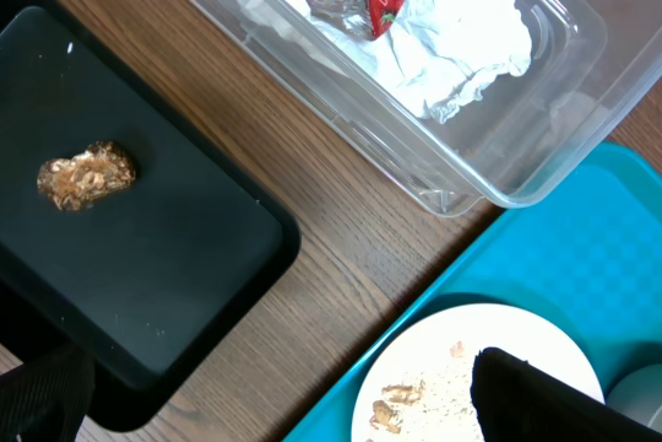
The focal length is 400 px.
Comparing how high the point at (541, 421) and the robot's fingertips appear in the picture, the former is lower.
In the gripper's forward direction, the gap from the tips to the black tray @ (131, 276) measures 17.7 cm.
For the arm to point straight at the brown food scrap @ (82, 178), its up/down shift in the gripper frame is 2.1 cm down.
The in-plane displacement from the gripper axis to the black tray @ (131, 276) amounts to 11.4 cm left and 9.5 cm down.
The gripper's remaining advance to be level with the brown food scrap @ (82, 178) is 18.6 cm.
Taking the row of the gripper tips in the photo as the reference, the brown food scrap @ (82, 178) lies above it.
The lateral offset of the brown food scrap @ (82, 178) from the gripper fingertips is 13.9 cm left.
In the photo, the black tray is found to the left of the gripper.
